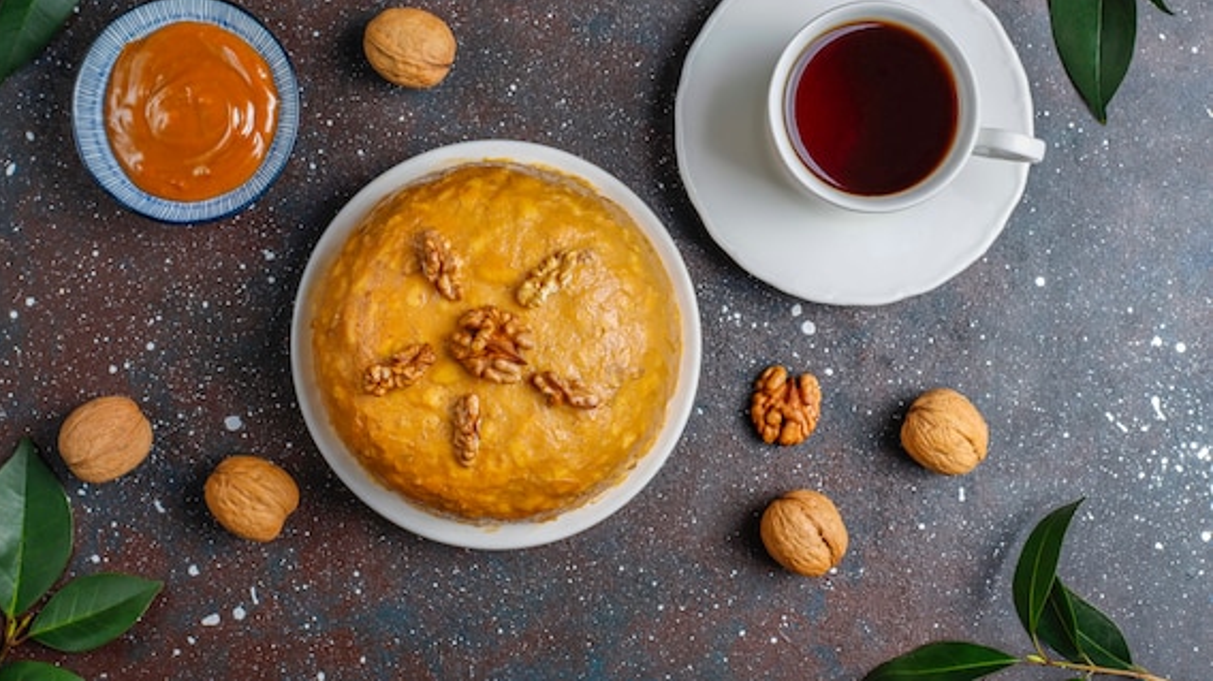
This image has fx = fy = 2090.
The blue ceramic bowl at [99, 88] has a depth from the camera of 86.5 cm.
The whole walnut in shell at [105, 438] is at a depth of 87.7 cm.
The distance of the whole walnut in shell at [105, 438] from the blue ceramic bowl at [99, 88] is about 14.6 cm.
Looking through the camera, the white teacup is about 84.8 cm away.
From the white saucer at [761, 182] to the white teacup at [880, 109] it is 6.1 cm.
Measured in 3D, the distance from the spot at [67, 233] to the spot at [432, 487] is 20.8 cm.
